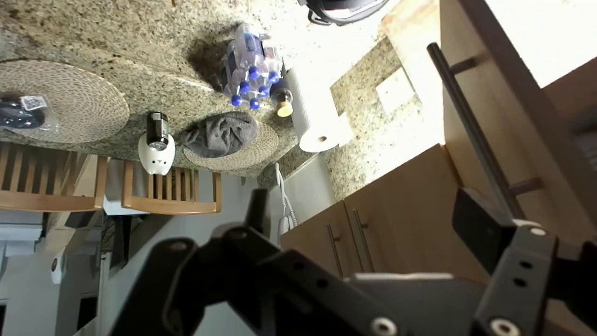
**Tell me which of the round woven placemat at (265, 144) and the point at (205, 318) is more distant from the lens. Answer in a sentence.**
Between the round woven placemat at (265, 144) and the point at (205, 318), the greater distance from the camera belongs to the point at (205, 318).

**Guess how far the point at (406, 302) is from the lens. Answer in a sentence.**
The camera sees the point at (406, 302) at a depth of 0.09 meters.

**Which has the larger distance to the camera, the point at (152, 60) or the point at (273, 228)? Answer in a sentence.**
Depth comparison of the point at (152, 60) and the point at (273, 228): the farther is the point at (273, 228).

